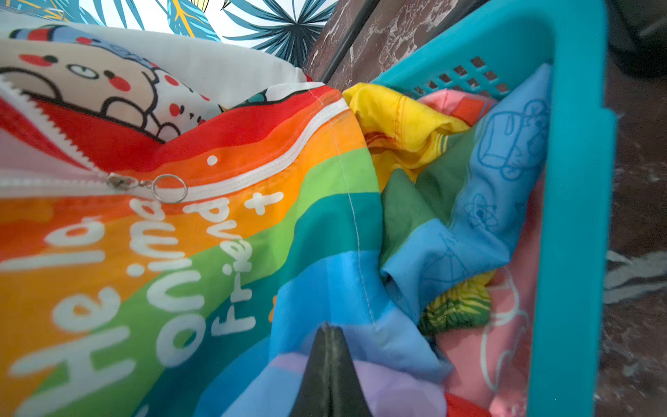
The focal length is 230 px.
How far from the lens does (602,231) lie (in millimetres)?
78

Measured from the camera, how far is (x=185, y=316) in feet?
0.382

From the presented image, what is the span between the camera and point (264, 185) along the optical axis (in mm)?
174

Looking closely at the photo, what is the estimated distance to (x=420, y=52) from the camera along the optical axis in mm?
154

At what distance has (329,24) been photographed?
21.94 inches

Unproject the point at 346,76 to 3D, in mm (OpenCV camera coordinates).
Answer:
(38, -235, 460)

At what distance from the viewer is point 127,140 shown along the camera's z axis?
0.152 m

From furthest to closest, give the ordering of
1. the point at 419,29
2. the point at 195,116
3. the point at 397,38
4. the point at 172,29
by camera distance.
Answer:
1. the point at 172,29
2. the point at 397,38
3. the point at 419,29
4. the point at 195,116

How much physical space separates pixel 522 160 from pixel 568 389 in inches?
3.39

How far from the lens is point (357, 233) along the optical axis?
13.3 centimetres

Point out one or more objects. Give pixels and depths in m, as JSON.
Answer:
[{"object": "teal plastic slotted basket", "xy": [570, 216], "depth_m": 0.085}]

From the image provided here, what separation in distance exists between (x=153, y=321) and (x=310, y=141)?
0.132 m

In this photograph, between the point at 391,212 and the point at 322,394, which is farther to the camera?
the point at 391,212

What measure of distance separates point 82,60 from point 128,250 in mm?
117

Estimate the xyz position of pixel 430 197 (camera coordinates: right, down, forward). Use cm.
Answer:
(6.8, -0.5, 15.5)

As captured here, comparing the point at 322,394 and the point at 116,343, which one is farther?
the point at 116,343

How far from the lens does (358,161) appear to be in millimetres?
152

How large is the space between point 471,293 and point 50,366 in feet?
0.593
